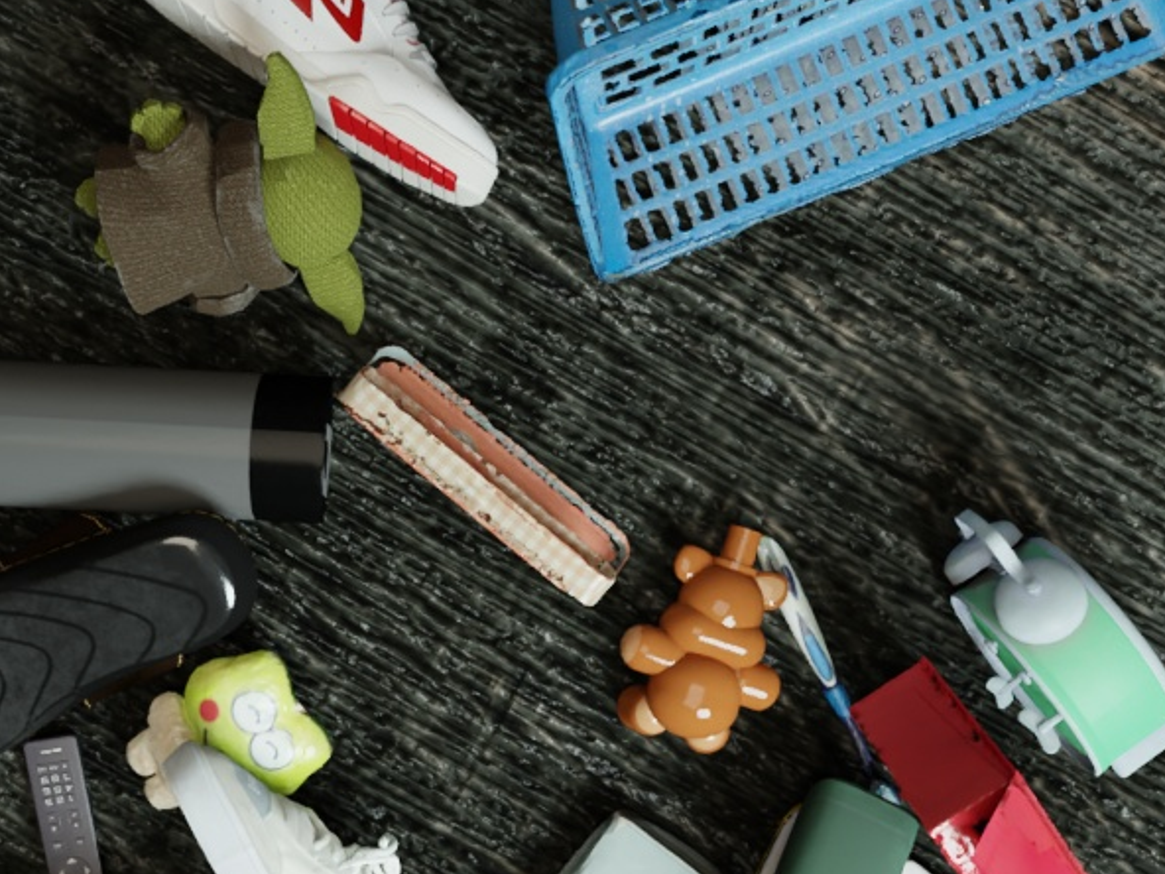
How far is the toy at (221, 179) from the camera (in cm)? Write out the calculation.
Edge pixels: (74, 196), (361, 196)
True size ≈ 15.7 cm
Apparent size = 361 - 74 = 287 px
Focal length ≈ 1810 px
Distance = focal length × true size / apparent size = 1810 × 15.7 / 287 = 99.0 cm
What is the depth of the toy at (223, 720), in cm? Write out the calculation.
Edge pixels: (126, 748), (331, 747)
True size ≈ 11.8 cm
Apparent size = √((331 - 126)² + (748 - 747)²) = 205 px
Distance = focal length × true size / apparent size = 1810 × 11.8 / 205 = 104.2 cm
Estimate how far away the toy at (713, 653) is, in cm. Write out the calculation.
Edge pixels: (701, 547), (701, 754)
True size ≈ 11.7 cm
Apparent size = 754 - 547 = 207 px
Distance = focal length × true size / apparent size = 1810 × 11.7 / 207 = 102.3 cm
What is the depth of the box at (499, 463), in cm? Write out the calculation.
Edge pixels: (359, 369), (614, 582)
True size ≈ 18.5 cm
Apparent size = √((614 - 359)² + (582 - 369)²) = 332 px
Distance = focal length × true size / apparent size = 1810 × 18.5 / 332 = 100.9 cm
